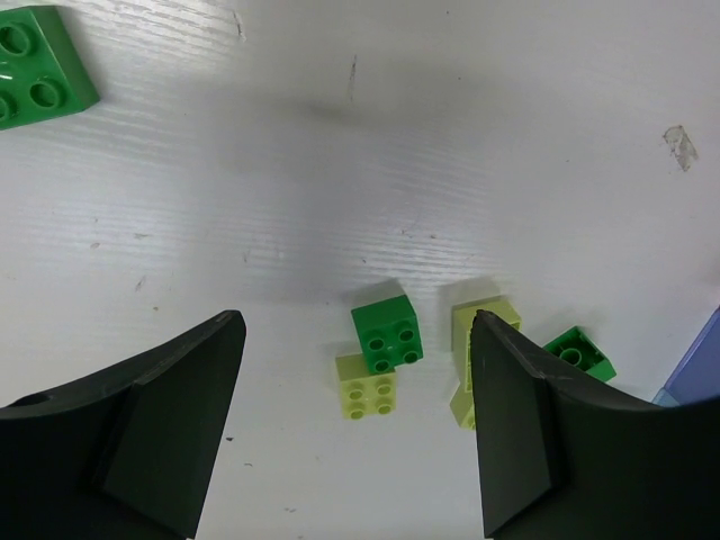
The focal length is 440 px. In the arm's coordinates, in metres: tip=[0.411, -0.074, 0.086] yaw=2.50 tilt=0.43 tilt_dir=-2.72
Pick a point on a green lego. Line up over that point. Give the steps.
Green lego: pixel (386, 325)
Spot straight below the gripper: (315, 236)
Error right in the picture: about 0.032 m
Error up in the picture: about -0.044 m
Picture right, in the arm's axes = (cos(yaw), sin(yaw)) = (cos(2.50), sin(2.50)) = (-0.801, 0.598)
Picture up, in the arm's axes = (-sin(yaw), cos(yaw)) = (-0.598, -0.801)
Move = error right * picture right + error up * picture up = 0.032 * (-0.801, 0.598) + (-0.044) * (-0.598, -0.801) = (0.001, 0.054) m
New position = tip + move = (0.411, -0.074) + (0.001, 0.054) = (0.412, -0.020) m
Length of the move = sqrt(0.001^2 + 0.054^2) = 0.054 m
Already lined up (within 0.02 m)? 0.054 >= 0.02, so no
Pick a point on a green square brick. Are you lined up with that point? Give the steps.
Green square brick: pixel (574, 345)
Spot straight below the gripper: (315, 236)
Error right in the picture: about 0.158 m
Error up in the picture: about -0.086 m
Picture right, in the arm's axes = (cos(yaw), sin(yaw)) = (cos(2.50), sin(2.50)) = (-0.801, 0.598)
Picture up, in the arm's axes = (-sin(yaw), cos(yaw)) = (-0.598, -0.801)
Move = error right * picture right + error up * picture up = 0.158 * (-0.801, 0.598) + (-0.086) * (-0.598, -0.801) = (-0.075, 0.163) m
New position = tip + move = (0.411, -0.074) + (-0.075, 0.163) = (0.336, 0.089) m
Length of the move = sqrt((-0.075)^2 + 0.163^2) = 0.179 m
Lined up (within 0.02 m)? 0.179 >= 0.02, so no
